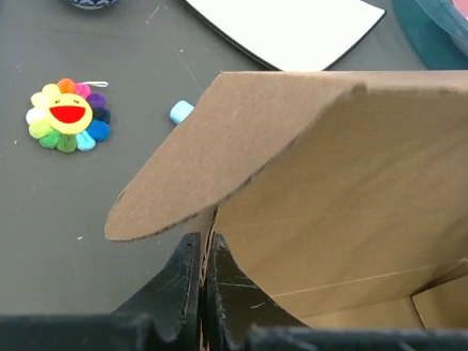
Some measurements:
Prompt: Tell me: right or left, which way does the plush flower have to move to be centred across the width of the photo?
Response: right

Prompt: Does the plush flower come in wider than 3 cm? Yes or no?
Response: yes

